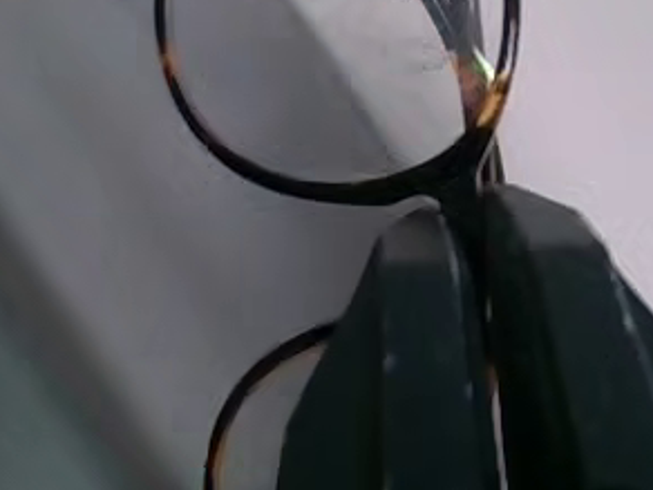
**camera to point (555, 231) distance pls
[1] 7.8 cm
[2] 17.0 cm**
1

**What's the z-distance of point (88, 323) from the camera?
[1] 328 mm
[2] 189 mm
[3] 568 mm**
2

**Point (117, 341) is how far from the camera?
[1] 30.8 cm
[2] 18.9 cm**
2

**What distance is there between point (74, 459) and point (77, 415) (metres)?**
0.009 m

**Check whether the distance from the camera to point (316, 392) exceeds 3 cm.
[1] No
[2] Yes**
2

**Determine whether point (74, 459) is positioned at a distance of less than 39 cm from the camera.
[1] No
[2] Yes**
2

